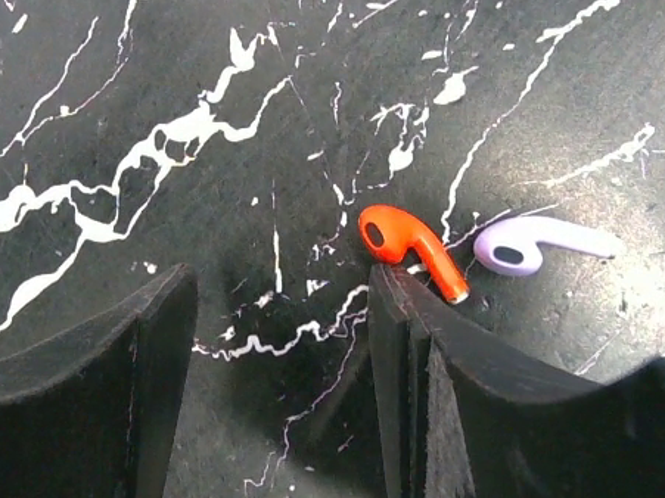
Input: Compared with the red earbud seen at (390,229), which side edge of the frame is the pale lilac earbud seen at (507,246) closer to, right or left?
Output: right
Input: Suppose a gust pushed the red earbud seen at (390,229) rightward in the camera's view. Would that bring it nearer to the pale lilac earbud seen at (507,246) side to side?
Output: yes
